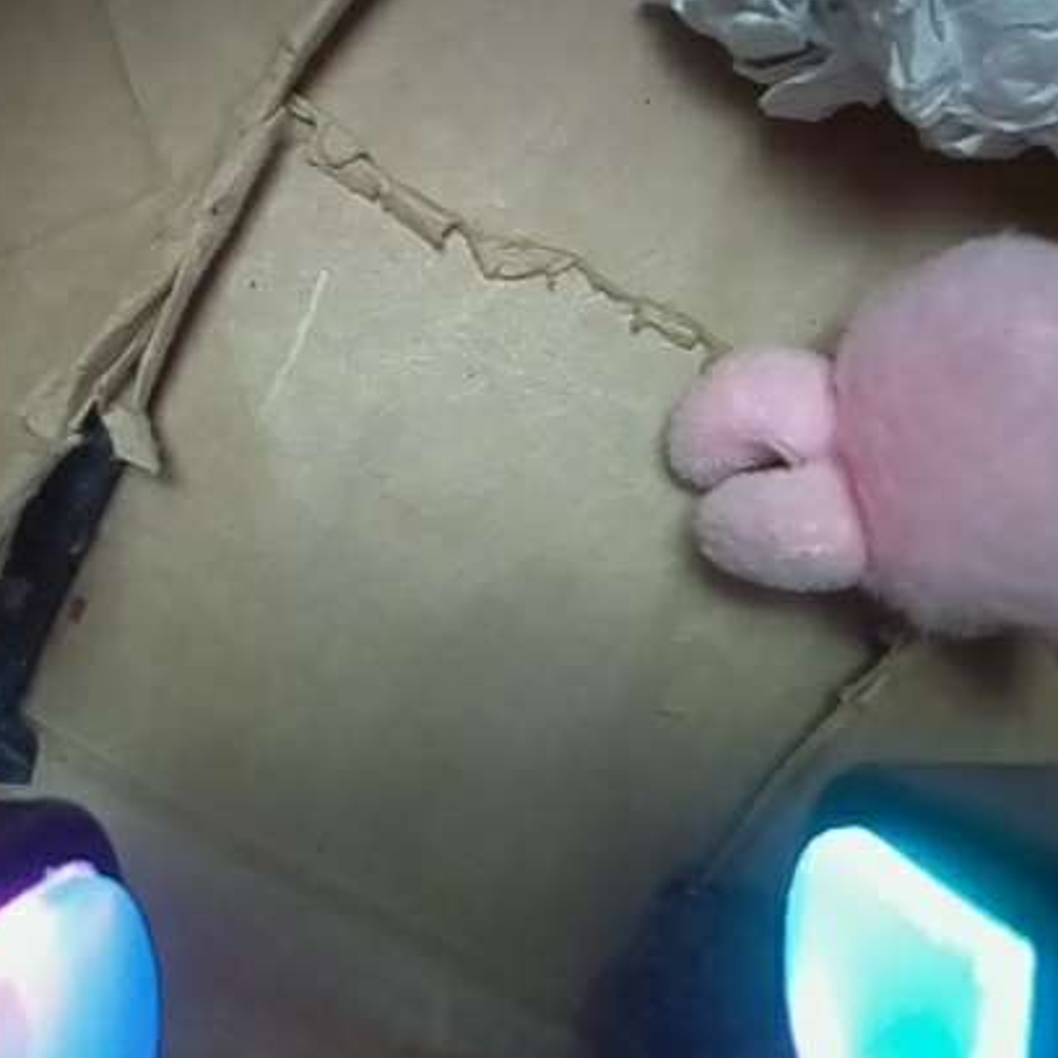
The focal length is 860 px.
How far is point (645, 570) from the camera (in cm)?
11.7
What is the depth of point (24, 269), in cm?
11.8
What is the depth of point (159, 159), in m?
0.12
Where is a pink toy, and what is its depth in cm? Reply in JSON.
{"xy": [1033, 448], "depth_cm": 7.7}
